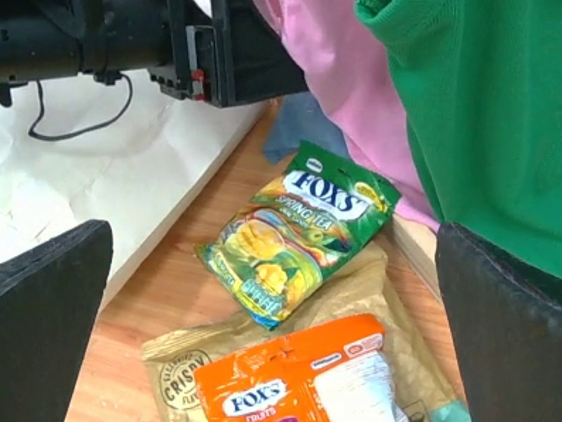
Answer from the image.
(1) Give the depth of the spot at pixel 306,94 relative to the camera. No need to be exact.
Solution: ~51 centimetres.
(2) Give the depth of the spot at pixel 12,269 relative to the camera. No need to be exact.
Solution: ~11 centimetres.
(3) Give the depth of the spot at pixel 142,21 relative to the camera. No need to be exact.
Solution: ~34 centimetres.
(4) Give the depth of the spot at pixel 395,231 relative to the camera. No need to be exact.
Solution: ~46 centimetres.
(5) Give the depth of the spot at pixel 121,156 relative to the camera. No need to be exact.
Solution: ~43 centimetres.
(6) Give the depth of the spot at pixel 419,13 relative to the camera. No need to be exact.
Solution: ~21 centimetres.
